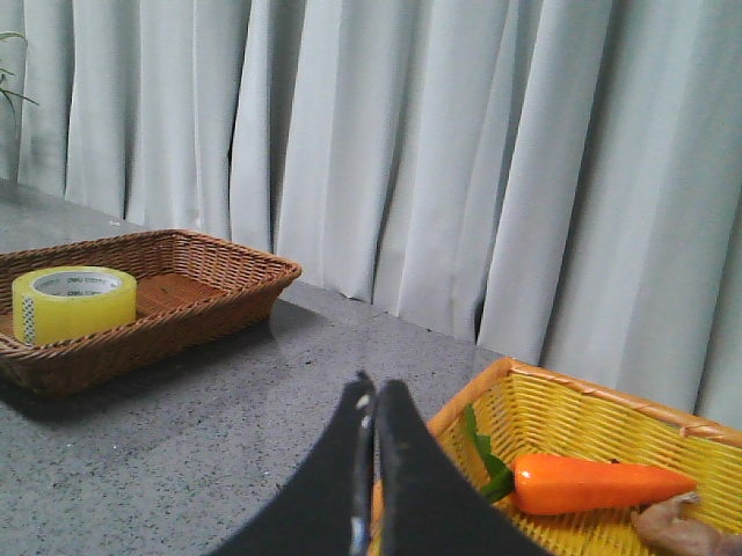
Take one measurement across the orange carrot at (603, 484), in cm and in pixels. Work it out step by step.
Real span ≈ 13.7 cm
Opposite edges: (515, 484), (696, 484)
Span in the image = 696 - 515 = 181 px
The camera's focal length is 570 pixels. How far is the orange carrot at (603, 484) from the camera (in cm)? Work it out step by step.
Distance from the camera = focal length · real span / span in the image = 570 · 13.7 / 181 = 43.1 cm
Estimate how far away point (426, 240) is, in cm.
69.6
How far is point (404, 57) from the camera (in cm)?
70.2
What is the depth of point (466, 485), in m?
0.075
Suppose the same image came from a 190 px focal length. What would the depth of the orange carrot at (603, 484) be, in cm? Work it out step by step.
Distance from the camera = focal length · real span / span in the image = 190 · 13.7 / 181 = 14.4 cm
